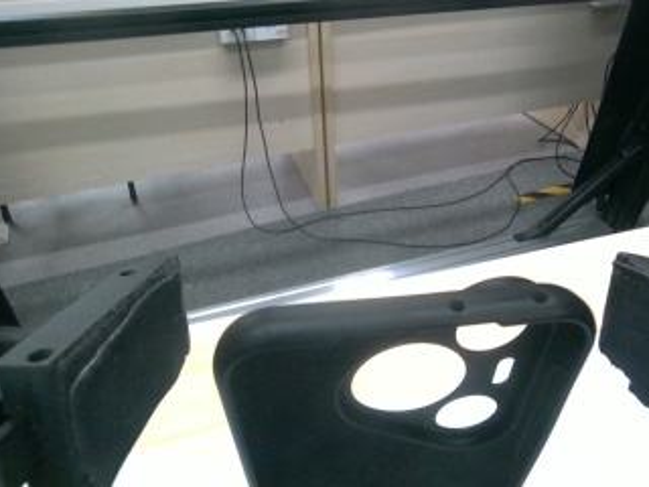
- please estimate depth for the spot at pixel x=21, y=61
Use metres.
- 1.07 metres
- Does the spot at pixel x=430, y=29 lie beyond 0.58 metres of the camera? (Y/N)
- Y
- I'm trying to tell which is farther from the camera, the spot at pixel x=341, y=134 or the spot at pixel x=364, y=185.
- the spot at pixel x=364, y=185
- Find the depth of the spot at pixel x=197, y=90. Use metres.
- 1.21 metres
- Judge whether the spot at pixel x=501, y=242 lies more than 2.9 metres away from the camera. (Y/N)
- N
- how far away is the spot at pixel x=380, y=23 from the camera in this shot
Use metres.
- 1.25 metres
